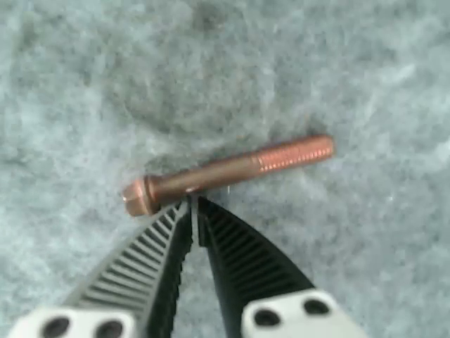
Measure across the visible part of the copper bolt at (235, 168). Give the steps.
Actual size ≈ 8.5 cm
Endpoints: (124, 202), (332, 140)
Size in the image = √((332 − 124)² + (202 − 140)²) = 217 px
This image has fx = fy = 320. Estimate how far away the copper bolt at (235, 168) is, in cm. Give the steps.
Depth = focal length × actual size / size in the image = 320 × 8.5 / 217 = 12.5 cm
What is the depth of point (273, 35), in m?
0.114
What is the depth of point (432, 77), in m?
0.117
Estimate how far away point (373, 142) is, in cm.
12.5
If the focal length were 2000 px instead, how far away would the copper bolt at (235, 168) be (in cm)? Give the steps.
Depth = focal length × actual size / size in the image = 2000 × 8.5 / 217 = 78.3 cm
